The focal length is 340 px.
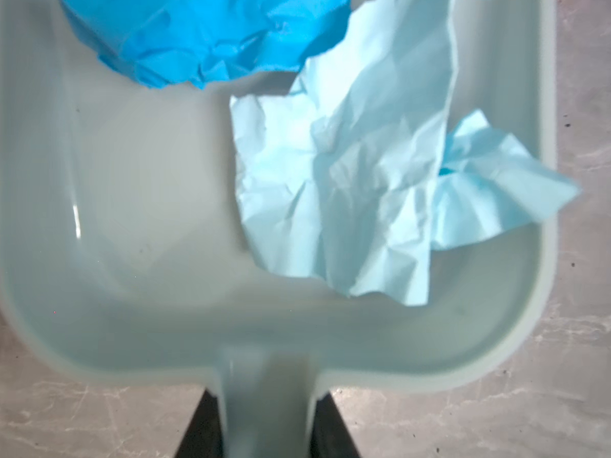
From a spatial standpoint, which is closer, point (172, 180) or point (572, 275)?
point (172, 180)

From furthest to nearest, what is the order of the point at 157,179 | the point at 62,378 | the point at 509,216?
the point at 62,378, the point at 157,179, the point at 509,216

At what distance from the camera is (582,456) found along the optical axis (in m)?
0.246

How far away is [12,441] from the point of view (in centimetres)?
18.7

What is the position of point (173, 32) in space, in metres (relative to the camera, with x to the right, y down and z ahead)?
(-0.036, -0.051, 0.087)

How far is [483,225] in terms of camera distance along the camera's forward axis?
87mm

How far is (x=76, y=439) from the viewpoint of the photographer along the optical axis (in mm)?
193

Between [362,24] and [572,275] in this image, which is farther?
[572,275]

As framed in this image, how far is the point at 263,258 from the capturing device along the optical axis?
10.8 centimetres

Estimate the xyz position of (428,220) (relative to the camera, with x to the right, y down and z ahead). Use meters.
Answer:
(0.029, -0.002, 0.089)

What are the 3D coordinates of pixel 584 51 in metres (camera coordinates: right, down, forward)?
(0.172, -0.105, 0.226)

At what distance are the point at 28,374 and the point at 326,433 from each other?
196 millimetres

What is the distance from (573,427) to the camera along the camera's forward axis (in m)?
0.243

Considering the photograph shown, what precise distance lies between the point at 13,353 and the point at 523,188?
0.810 feet

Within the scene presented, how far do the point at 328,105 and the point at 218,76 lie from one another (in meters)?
0.034

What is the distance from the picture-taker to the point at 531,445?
9.43 inches

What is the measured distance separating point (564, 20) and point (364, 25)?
7.88 inches

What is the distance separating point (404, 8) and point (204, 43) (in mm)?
59

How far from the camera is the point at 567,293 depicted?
236mm

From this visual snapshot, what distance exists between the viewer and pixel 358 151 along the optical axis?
10.0 cm

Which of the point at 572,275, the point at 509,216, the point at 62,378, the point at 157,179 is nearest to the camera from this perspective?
the point at 509,216

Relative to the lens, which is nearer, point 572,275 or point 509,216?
point 509,216

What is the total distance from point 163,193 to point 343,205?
5.7 centimetres
